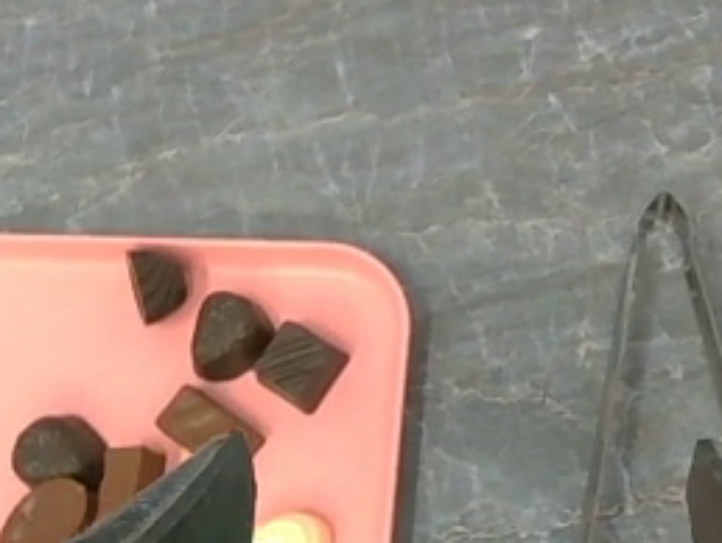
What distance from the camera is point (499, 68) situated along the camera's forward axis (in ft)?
1.47

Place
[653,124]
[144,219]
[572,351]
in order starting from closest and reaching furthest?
[572,351]
[653,124]
[144,219]

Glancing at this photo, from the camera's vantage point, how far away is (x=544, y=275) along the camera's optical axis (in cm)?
41.3

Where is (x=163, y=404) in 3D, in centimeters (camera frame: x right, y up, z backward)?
(-7.3, -5.0, -42.2)

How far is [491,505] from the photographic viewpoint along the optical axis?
38.5cm

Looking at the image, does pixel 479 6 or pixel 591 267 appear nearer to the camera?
pixel 591 267

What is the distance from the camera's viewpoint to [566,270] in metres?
0.41

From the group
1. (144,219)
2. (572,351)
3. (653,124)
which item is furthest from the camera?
(144,219)

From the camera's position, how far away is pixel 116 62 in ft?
1.59

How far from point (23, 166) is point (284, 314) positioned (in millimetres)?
136

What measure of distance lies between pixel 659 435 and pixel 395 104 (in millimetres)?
171

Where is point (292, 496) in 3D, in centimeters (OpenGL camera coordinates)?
(-2.4, -8.2, -39.8)

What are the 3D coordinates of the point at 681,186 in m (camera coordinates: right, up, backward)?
(0.124, 0.033, -0.415)

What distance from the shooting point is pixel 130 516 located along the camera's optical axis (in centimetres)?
11.9

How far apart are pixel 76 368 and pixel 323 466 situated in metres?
0.11

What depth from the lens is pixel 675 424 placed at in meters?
0.38

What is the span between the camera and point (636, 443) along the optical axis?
38.3 cm

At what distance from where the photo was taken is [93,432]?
41.9 cm

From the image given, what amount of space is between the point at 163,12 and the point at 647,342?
0.25 meters

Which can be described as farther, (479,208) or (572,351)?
(479,208)

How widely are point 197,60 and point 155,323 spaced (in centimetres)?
11.8

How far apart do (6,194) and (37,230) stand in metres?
0.02

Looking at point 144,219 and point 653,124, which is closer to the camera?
point 653,124
